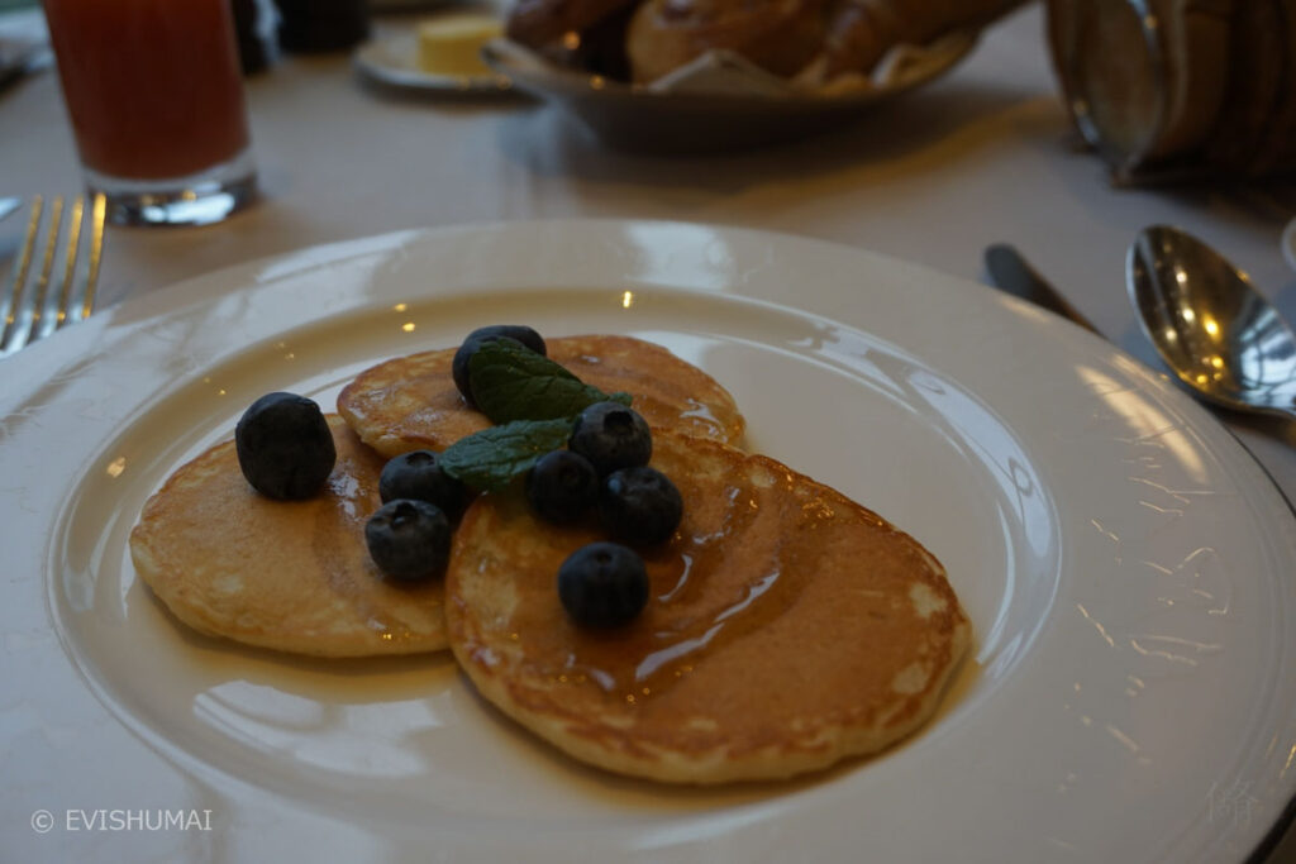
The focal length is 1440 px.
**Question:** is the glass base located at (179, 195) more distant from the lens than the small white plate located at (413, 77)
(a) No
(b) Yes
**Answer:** a

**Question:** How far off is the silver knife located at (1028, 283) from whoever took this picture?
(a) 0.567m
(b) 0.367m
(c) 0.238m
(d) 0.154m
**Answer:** b

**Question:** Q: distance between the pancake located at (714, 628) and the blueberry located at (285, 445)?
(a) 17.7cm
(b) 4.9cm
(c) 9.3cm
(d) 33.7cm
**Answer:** c

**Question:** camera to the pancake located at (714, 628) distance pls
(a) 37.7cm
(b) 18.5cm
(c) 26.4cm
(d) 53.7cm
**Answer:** c

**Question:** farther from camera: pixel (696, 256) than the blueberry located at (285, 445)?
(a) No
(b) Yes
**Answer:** b

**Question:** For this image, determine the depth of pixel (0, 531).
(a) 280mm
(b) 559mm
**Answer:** a

